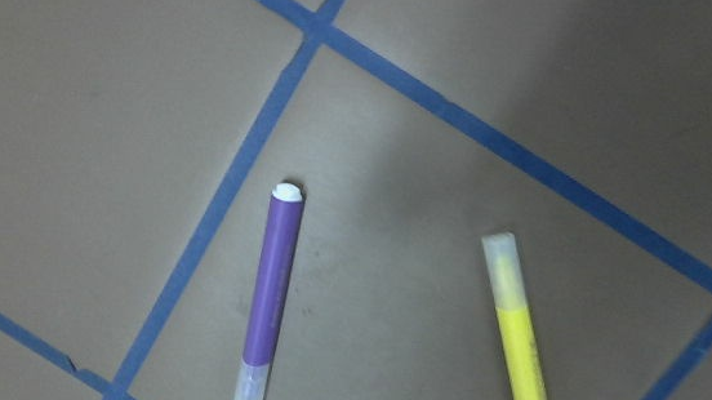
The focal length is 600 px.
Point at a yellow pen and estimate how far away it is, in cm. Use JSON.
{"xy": [501, 245], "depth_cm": 29.5}
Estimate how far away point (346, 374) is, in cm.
32.6
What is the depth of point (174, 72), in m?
0.300
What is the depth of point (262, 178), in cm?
30.7
